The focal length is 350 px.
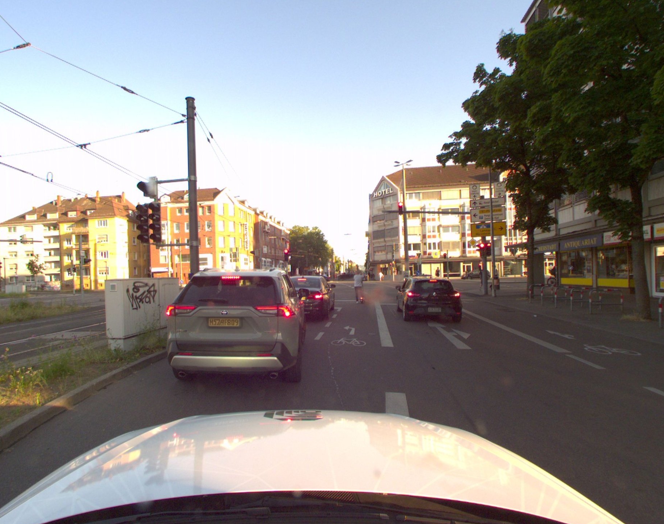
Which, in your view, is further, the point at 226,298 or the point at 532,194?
the point at 532,194

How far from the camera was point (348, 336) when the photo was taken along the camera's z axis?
875 cm

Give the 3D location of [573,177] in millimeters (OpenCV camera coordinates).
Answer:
(7370, -2564, 12074)

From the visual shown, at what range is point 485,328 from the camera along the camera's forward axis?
10261 mm

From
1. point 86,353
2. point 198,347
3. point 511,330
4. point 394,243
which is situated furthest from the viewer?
point 394,243

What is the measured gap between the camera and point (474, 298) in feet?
68.2

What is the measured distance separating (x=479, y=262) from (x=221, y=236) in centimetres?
5036

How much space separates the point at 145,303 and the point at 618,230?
509 inches

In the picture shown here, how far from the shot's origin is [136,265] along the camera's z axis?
242ft

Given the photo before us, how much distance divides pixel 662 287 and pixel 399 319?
12.2 metres

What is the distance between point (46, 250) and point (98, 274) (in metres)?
16.4

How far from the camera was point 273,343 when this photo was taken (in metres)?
4.29

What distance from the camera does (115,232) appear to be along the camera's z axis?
6690 centimetres

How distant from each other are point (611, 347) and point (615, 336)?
1.67 m

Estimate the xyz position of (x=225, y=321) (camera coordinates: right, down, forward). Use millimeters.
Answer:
(-1353, 739, 4252)

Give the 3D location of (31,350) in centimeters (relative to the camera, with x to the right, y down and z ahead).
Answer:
(-675, 195, 702)

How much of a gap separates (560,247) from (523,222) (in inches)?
172

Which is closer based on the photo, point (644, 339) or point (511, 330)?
point (644, 339)

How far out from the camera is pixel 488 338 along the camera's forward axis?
8624 mm

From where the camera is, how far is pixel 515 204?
18.8 metres

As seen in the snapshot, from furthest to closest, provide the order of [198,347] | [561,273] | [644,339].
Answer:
[561,273] > [644,339] > [198,347]

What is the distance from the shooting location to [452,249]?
6618 centimetres

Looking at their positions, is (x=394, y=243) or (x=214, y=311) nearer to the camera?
(x=214, y=311)
